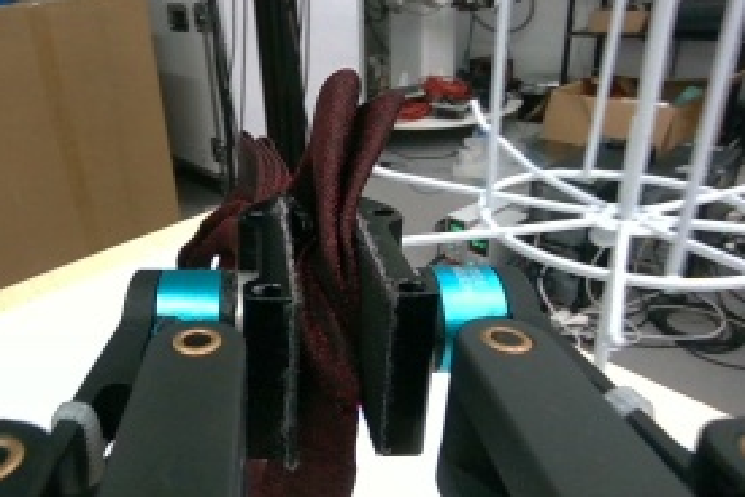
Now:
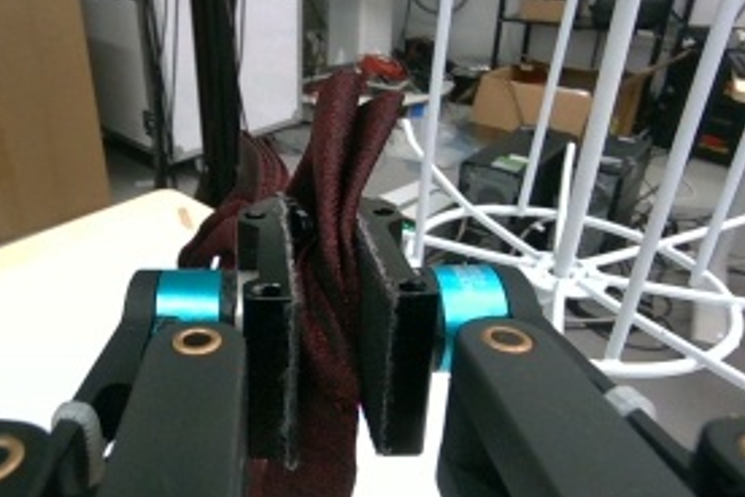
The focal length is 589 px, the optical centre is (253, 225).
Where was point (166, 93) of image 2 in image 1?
[234, 118]
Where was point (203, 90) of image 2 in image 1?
[270, 114]
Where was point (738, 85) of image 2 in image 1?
out of view
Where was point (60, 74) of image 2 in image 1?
[134, 105]
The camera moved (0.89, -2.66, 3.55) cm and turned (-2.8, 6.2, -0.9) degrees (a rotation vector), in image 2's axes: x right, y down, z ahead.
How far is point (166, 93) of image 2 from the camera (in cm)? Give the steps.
In image 1: (234, 118)
Lens distortion: small
Without the rotation = (234, 118) rotated by (2.8, -6.2, 0.9) degrees = (171, 86)
Parallax in y = 86 - 93 = -7 px, too small to triangulate
Depth ≈ 138.6 cm
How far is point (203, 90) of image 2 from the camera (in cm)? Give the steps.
In image 1: (270, 114)
Lens distortion: small
Without the rotation = (270, 114) rotated by (2.8, -6.2, 0.9) degrees = (208, 83)
Parallax in y = 83 - 90 = -7 px, too small to triangulate
Depth ≈ 144.3 cm
